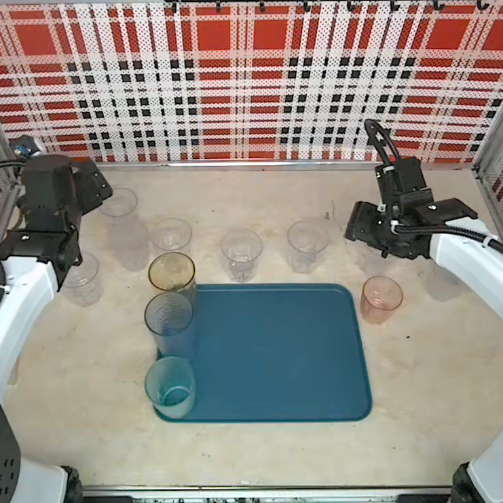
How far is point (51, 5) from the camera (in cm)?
94.9
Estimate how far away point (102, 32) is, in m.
1.00
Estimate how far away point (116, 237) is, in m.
0.99
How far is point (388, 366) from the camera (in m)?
0.91
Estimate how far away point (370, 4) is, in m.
0.96
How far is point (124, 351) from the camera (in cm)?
93.1
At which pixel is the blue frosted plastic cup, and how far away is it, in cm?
(170, 314), 89.3 cm
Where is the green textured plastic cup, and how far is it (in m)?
(170, 384), 0.871 m
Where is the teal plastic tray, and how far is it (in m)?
(301, 355), 0.916 m
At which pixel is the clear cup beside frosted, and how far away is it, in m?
(172, 233), 1.065 m
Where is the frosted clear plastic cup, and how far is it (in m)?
(128, 236), 0.992 m
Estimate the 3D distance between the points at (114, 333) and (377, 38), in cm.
79.3
